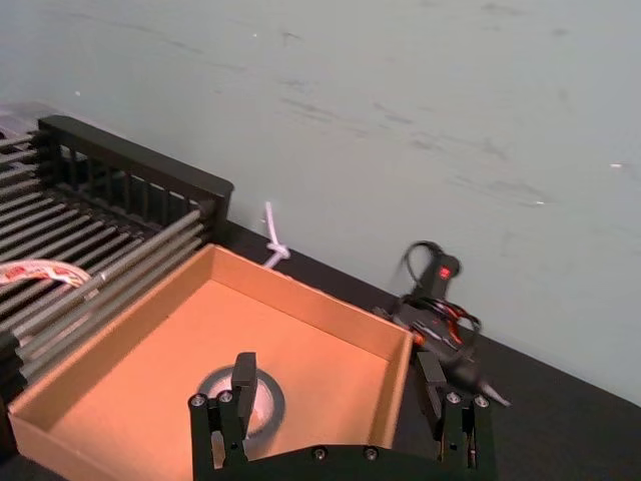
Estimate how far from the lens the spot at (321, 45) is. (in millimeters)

361 mm

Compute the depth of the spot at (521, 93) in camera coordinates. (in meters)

0.323 m

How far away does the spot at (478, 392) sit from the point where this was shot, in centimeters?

34.4 cm

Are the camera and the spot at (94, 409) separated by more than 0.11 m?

Yes

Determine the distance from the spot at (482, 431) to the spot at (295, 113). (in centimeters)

33.6 cm

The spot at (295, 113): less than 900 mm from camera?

Yes

